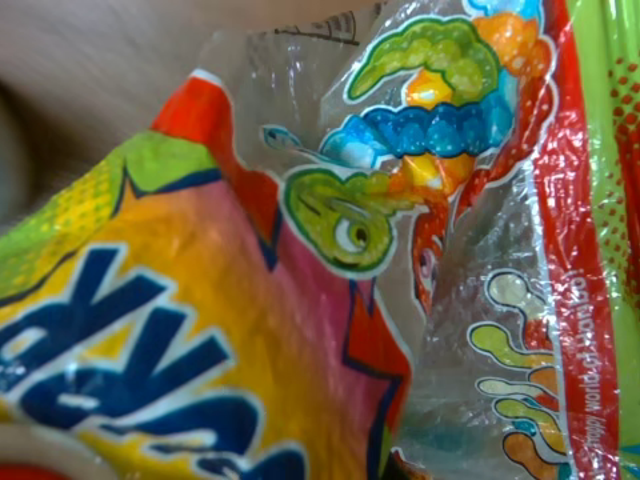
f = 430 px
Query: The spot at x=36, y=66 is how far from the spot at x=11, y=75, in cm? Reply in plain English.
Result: The spot at x=11, y=75 and the spot at x=36, y=66 sit about 1.0 cm from each other.
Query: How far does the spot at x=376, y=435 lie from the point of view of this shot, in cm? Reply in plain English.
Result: The camera depth at the spot at x=376, y=435 is 6.4 cm.
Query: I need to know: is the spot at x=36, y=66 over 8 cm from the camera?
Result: Yes.
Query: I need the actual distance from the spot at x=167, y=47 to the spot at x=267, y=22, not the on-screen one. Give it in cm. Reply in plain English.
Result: The 3D distance between the spot at x=167, y=47 and the spot at x=267, y=22 comes to 3.4 cm.
